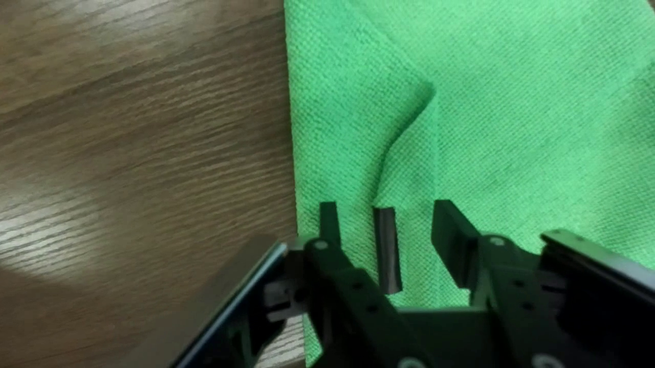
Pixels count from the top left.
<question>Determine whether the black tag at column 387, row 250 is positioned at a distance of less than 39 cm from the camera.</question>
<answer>yep</answer>
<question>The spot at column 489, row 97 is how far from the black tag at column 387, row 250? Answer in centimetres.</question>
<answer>8.4 cm</answer>
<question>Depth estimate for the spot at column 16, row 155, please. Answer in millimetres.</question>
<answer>171 mm</answer>
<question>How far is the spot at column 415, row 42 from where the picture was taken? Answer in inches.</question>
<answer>6.4 in</answer>
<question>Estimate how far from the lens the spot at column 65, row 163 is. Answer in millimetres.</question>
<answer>174 mm</answer>
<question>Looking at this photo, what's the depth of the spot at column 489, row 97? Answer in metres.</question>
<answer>0.169 m</answer>
